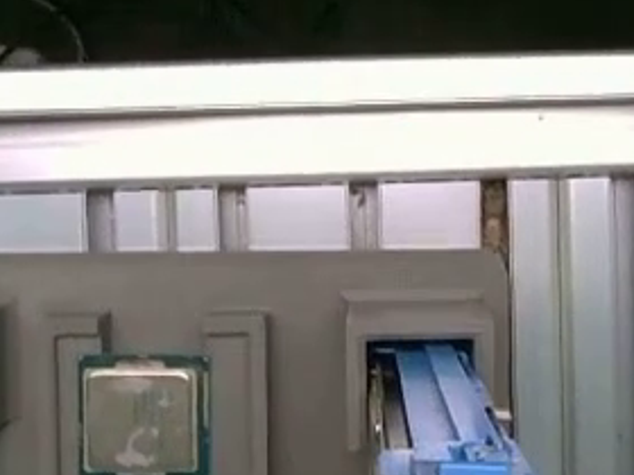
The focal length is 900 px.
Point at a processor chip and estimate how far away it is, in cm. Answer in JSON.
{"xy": [143, 421], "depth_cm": 25.2}
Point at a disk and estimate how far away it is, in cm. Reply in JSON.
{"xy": [447, 419], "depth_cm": 17.8}
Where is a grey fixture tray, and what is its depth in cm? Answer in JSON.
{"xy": [7, 295], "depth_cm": 26.2}
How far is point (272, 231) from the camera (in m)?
0.272
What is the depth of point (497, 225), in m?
0.278
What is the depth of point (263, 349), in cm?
25.5
